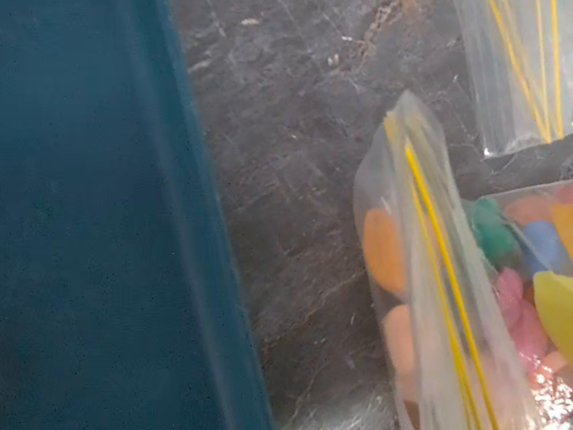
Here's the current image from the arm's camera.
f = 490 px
Need depth of the spot at (220,391) from the camera.
1: 5.1 inches
2: 15.6 inches
3: 7.4 inches
4: 10.7 inches
1: 5.1 inches
What's the depth to the spot at (390,325)?
1: 2.0 inches
2: 5.4 inches
3: 3.3 inches
4: 9.0 inches
2: 5.4 inches
What depth does the camera see the spot at (16,27) at?
1: 4.8 inches
2: 30.5 inches
3: 8.9 inches
4: 16.5 inches
1: 4.8 inches
Would you say the spot at (7,151) lies more than 9 inches from where the camera is?
1: No
2: Yes
1: No
What depth does the camera see the spot at (142,250) at?
1: 5.0 inches
2: 21.9 inches
3: 8.1 inches
4: 13.3 inches
1: 5.0 inches
I want to know how far the spot at (250,407) is from the camera.
1: 7.4 inches
2: 5.1 inches
2: 5.1 inches
